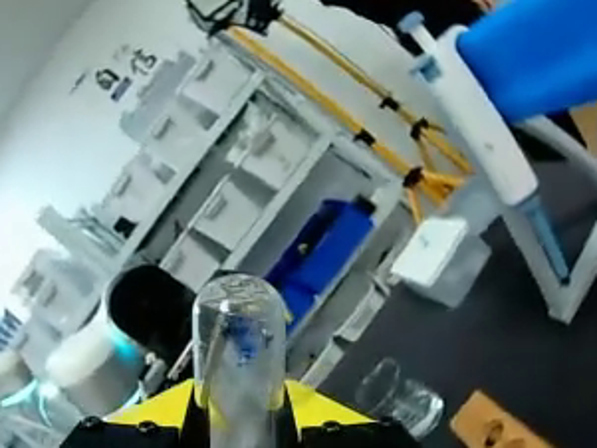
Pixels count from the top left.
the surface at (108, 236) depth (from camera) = 211.7 cm
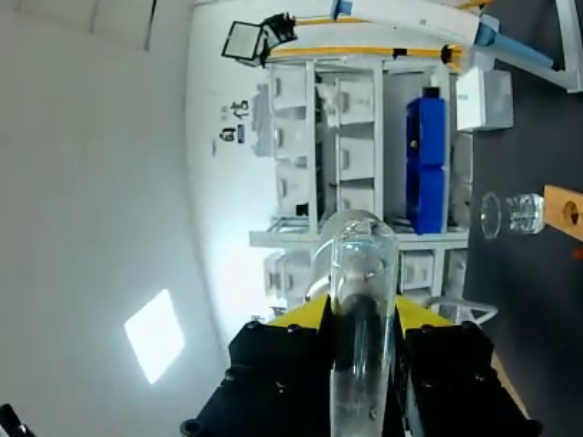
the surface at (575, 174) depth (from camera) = 23.0 cm
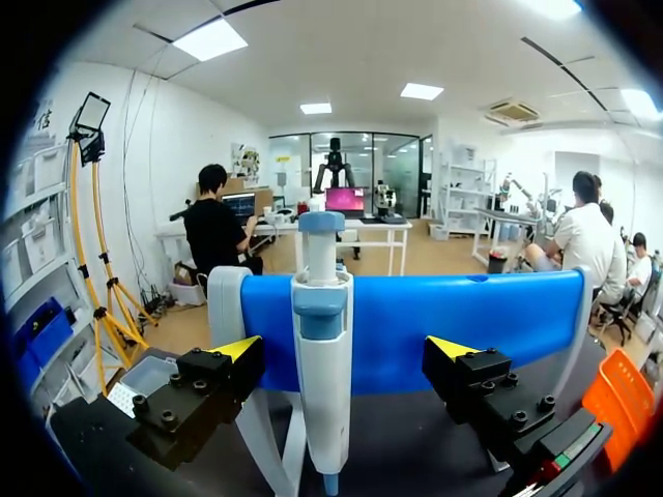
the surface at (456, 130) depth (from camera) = 356.5 cm
